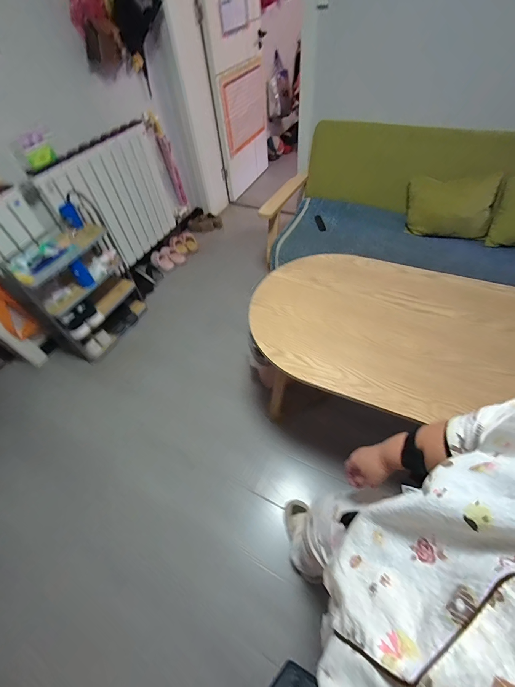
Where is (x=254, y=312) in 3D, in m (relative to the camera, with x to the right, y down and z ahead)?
(-0.011, -0.105, 0.981)

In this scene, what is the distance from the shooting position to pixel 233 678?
34.39 inches

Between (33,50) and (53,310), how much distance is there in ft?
4.391

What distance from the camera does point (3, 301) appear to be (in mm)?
1418

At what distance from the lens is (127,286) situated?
1808 millimetres

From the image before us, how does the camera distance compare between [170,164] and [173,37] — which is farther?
[170,164]

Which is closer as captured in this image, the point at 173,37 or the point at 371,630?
the point at 371,630

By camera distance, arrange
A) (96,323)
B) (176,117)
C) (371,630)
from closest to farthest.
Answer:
(371,630), (96,323), (176,117)

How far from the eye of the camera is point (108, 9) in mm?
1419

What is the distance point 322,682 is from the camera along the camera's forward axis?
0.221 m

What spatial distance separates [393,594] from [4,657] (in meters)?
1.666

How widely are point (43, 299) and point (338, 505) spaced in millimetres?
1494

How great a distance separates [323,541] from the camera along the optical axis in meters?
0.632

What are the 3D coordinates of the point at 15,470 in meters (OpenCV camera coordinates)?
(-1.370, 0.717, 1.624)

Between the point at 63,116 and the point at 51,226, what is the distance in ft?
2.414

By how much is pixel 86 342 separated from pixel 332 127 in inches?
74.50

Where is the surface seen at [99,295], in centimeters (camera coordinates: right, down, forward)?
(-90.3, -27.5, 163.7)

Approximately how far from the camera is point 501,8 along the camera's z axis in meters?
0.485

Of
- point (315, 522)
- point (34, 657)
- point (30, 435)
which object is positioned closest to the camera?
point (315, 522)

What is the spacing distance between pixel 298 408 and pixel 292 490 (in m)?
0.331

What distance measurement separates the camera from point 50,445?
174.0cm

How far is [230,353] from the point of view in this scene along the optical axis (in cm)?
154.5
